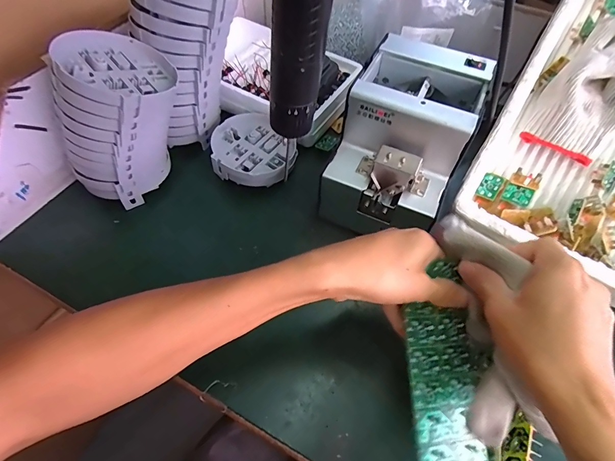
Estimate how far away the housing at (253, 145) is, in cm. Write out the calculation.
Endpoints: (211, 149), (297, 149)
True span ≈ 11.1 cm
Span in the image = 297 − 211 = 86 px
Focal length ≈ 350 px
Depth = focal length × true span / span in the image = 350 × 11.1 / 86 = 45.2 cm
